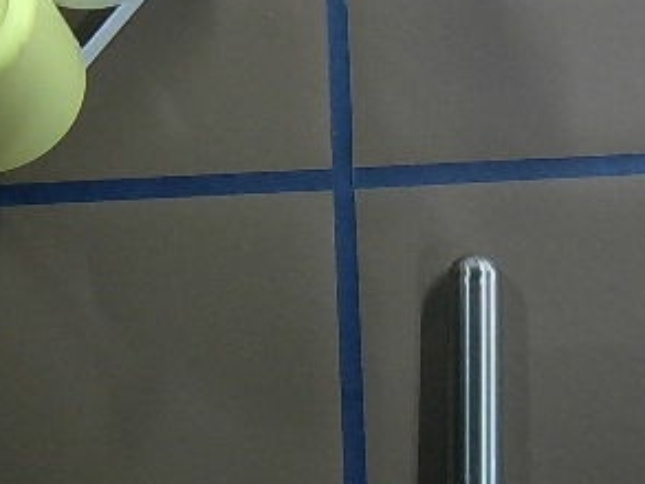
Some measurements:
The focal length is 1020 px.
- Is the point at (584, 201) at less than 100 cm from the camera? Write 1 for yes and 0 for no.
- 1
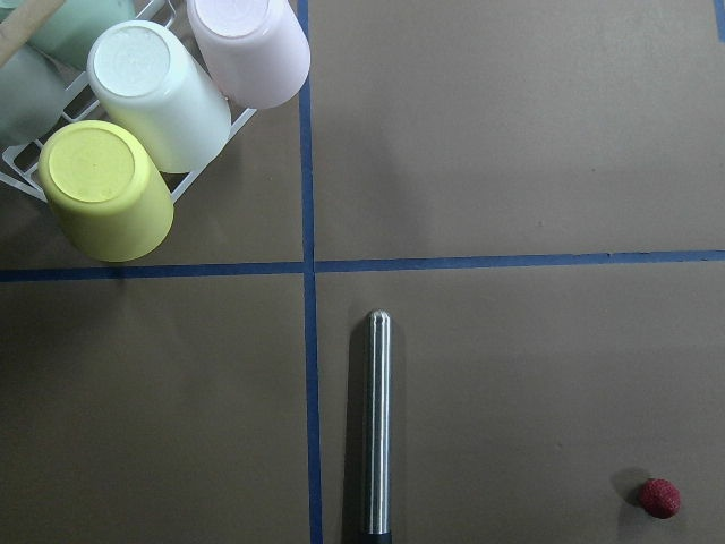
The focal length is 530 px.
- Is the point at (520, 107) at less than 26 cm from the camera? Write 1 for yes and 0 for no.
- 0
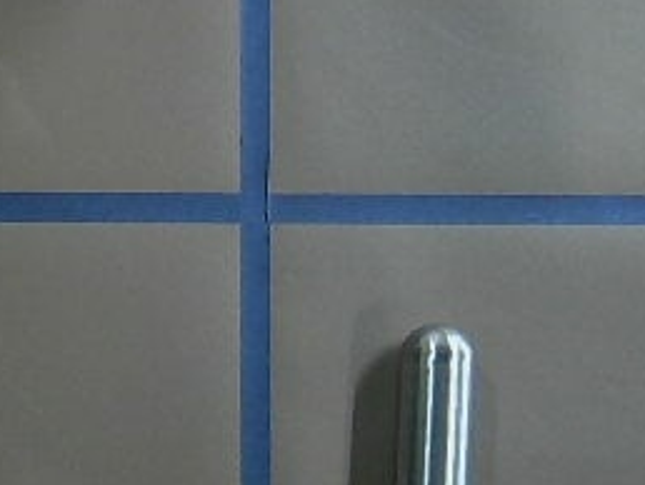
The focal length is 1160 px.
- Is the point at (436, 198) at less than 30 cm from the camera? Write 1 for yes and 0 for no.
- 0
